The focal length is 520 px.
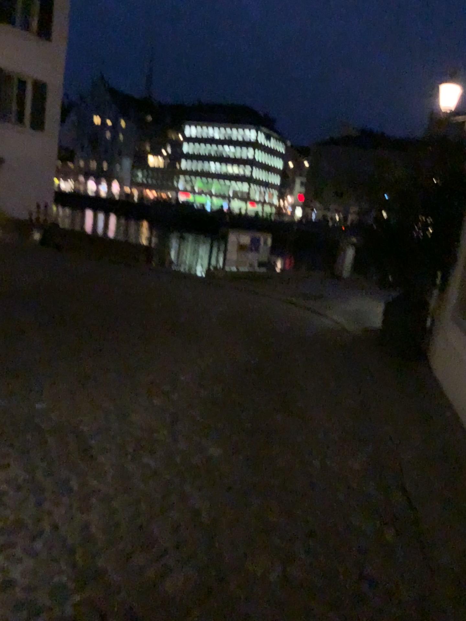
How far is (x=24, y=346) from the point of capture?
4578 mm

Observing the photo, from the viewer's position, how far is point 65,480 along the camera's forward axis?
98.7 inches

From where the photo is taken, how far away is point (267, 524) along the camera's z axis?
7.89ft

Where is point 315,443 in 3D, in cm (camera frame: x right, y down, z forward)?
(56, 94, 346)

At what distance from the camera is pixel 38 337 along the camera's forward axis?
16.3 feet

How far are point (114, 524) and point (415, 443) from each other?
2.37 m

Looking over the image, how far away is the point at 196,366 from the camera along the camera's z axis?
490cm

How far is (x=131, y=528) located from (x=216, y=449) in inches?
39.1

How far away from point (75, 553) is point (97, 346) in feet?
10.3

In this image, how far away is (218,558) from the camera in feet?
6.88

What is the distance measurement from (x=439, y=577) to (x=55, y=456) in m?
1.92

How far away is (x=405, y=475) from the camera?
125 inches

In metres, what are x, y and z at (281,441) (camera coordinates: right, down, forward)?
(0.32, 0.91, 3.41)

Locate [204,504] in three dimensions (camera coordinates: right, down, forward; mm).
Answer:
(-135, 961, 2482)

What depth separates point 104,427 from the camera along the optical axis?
3.19 metres

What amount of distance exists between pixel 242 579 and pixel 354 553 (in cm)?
58

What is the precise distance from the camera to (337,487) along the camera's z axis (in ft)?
9.48
